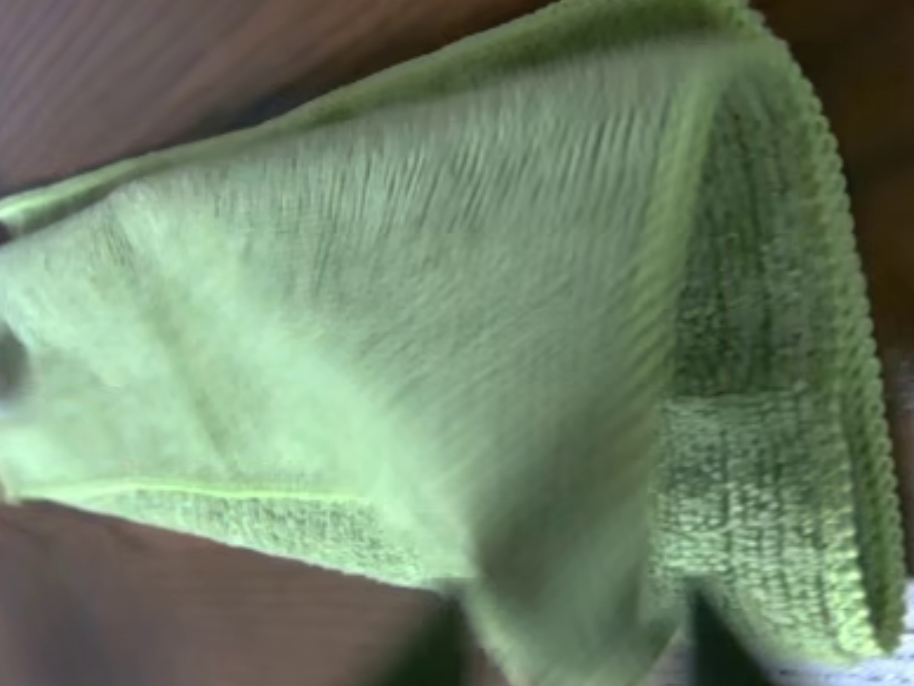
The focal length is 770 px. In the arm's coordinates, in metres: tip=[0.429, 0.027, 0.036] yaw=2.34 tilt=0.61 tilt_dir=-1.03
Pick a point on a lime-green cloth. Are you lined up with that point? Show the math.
Lime-green cloth: pixel (427, 335)
Where the gripper would land, going straight down: (649, 553)
Error right in the picture ≈ -0.045 m
Error up in the picture ≈ 0.025 m
Picture right, in the arm's axes = (cos(yaw), sin(yaw)) = (cos(2.34), sin(2.34)) = (-0.696, 0.718)
Picture up, in the arm's axes = (-sin(yaw), cos(yaw)) = (-0.718, -0.696)
Move = error right × picture right + error up × picture up = -0.045 × (-0.696, 0.718) + 0.025 × (-0.718, -0.696) = (0.013, -0.050) m
Goal = tip + move = (0.429, 0.027) + (0.013, -0.050) = (0.442, -0.023) m
Distance to move = √(0.013² + (-0.050)²) = 0.052 m
Lined up (within 0.02 m)? 0.052 ≥ 0.02, so no
